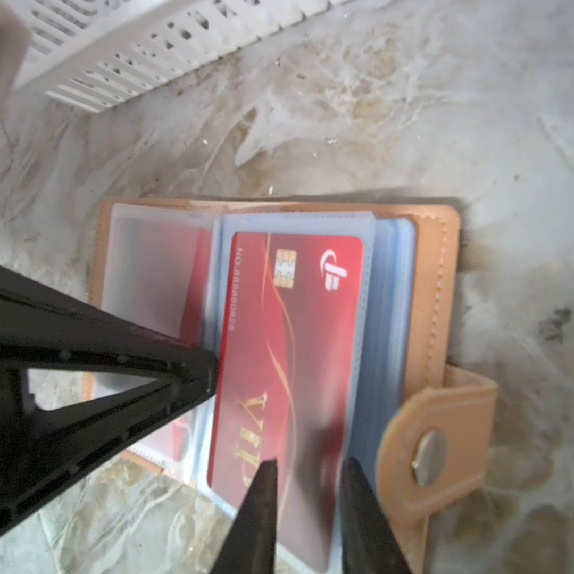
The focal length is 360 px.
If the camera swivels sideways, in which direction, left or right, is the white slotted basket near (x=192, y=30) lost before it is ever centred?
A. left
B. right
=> B. right
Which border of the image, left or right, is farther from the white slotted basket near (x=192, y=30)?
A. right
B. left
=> A. right
